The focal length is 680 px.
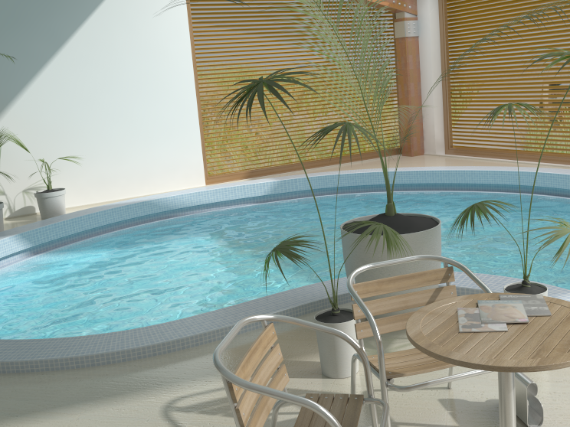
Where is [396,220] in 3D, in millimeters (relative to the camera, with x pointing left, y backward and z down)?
(-714, -4324, 42)

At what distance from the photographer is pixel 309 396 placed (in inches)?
109

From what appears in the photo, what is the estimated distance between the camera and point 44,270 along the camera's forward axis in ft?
25.2

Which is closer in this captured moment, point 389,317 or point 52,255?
point 389,317

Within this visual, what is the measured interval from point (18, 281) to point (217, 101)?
11.9 metres

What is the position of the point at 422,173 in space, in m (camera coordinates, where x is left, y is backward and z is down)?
(-2.11, -10.35, -0.62)

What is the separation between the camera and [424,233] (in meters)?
4.18

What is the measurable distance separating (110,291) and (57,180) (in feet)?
12.6

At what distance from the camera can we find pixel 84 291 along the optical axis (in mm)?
6751

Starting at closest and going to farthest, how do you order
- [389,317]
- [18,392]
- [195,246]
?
[389,317], [18,392], [195,246]

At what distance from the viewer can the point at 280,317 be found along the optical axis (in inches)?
109

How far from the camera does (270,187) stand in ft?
34.6

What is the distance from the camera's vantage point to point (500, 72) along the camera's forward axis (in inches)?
446

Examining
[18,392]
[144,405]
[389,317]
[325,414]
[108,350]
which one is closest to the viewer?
[325,414]

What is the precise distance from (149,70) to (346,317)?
7.53 m

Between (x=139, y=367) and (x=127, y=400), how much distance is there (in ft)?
1.40

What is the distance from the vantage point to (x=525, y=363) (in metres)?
2.08

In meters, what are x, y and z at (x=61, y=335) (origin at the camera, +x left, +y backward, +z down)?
(1.80, -5.57, 0.98)

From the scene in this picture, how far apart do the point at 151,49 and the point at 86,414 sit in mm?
7629

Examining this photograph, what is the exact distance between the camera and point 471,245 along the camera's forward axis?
7142mm

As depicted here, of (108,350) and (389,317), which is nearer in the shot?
(389,317)

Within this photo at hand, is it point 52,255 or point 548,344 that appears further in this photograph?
point 52,255

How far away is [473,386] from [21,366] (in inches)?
105
